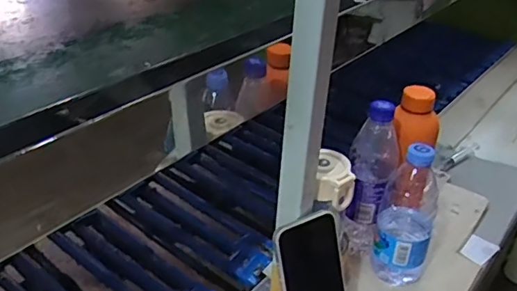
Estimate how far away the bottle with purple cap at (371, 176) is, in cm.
70.8
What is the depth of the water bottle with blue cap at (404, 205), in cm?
68.3
